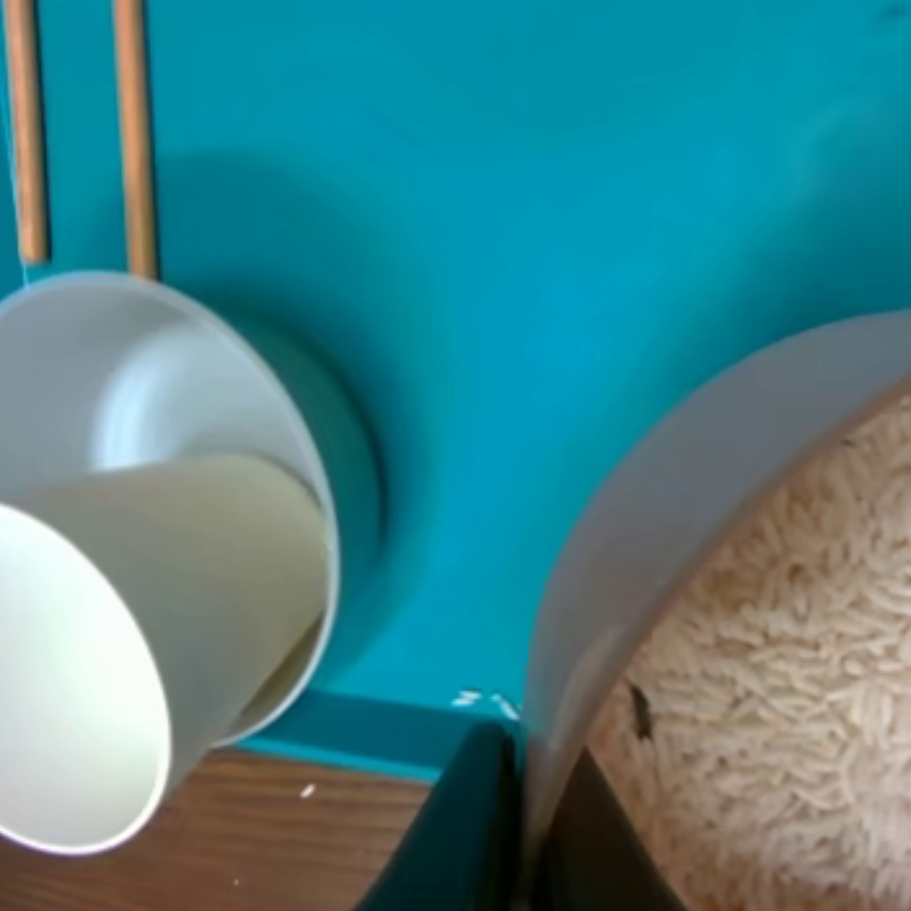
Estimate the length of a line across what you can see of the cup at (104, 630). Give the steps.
True size ≈ 7.1 cm
Opposite edges: (79, 479), (139, 829)
Apparent size = √((139 − 79)² + (829 − 479)²) = 355 px
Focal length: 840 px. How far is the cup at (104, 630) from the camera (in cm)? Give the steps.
Depth = focal length × true size / apparent size = 840 × 7.1 / 355 = 16.8 cm
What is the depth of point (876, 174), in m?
0.183
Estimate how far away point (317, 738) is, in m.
0.243
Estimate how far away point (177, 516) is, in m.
0.181
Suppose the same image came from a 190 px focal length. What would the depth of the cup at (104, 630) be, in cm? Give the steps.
Depth = focal length × true size / apparent size = 190 × 7.1 / 355 = 3.8 cm
